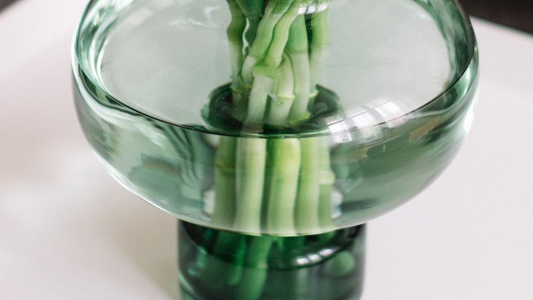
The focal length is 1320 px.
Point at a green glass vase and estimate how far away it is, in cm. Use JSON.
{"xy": [273, 123], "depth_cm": 68.1}
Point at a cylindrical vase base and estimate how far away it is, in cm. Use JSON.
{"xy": [270, 279], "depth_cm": 75.8}
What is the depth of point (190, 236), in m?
0.78
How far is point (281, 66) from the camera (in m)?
0.68
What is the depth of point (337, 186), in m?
0.69
